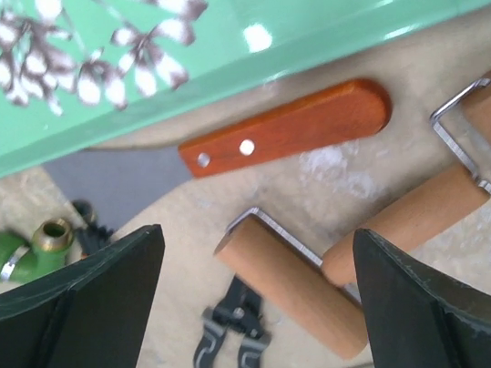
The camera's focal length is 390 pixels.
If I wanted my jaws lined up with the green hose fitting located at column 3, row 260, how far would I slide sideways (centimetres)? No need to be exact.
Should be 21 cm to the left.
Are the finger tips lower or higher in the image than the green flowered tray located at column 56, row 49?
The finger tips are lower in the image.
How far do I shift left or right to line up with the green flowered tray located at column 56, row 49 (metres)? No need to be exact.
0.11 m to the left, approximately.
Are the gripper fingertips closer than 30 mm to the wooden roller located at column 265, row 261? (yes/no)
No.
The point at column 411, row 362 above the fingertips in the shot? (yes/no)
No.
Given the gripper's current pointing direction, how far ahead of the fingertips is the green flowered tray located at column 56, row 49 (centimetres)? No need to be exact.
Around 11 cm to go.
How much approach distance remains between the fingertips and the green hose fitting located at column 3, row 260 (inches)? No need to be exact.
3 in in the pointing direction.
